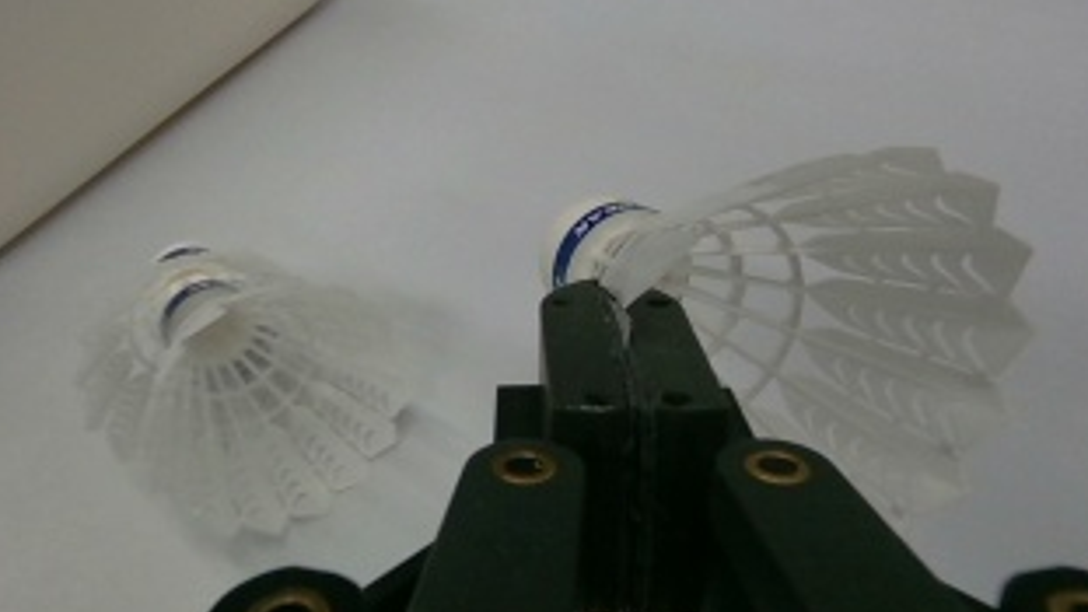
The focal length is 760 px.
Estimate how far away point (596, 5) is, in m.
0.316
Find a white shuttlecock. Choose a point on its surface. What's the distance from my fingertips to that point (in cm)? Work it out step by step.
Where the fingertips would meet: pixel (597, 340), depth ≈ 11.2 cm
White shuttlecock: pixel (243, 375), depth ≈ 22.8 cm
Ahead = object depth - fingertip depth = 22.8 - 11.2 = 11.6 cm
Right of the fingertips ≈ -9.7 cm
Down from the fingertips ≈ 1.8 cm
Distance = √(ahead² + right² + down²) = √(11.6² + (-9.7)² + 1.8²) = 15.2 cm
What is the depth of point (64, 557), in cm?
20.1
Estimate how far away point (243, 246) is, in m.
0.269
